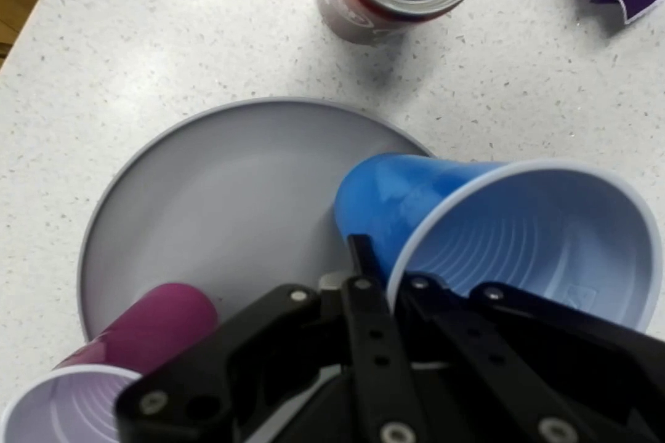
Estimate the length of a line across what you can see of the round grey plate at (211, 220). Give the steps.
True span ≈ 22.0 cm
Opposite edges: (79, 267), (415, 141)
Apparent span = √((415 - 79)² + (267 - 141)²) = 359 px
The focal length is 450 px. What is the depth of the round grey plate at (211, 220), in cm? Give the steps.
Distance = focal length × true span / apparent span = 450 × 22.0 / 359 = 27.6 cm
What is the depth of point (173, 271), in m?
0.30
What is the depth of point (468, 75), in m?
0.27
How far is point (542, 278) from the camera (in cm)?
17.4
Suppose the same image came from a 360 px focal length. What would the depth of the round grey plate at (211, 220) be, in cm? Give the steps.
Distance = focal length × true span / apparent span = 360 × 22.0 / 359 = 22.1 cm
